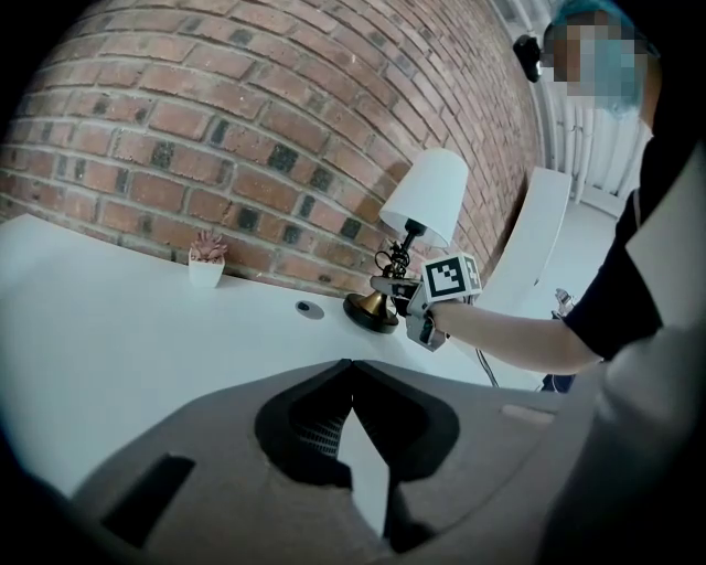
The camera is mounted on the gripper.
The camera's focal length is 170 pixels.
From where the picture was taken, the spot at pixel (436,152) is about 26 cm away.
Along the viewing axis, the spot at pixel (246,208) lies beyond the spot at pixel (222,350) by 9 cm.
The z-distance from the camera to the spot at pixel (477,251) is 72 cm.
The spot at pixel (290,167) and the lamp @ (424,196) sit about 23 cm from each other.
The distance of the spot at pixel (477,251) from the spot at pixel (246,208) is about 93 cm.
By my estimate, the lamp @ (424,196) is 26 cm from the camera.
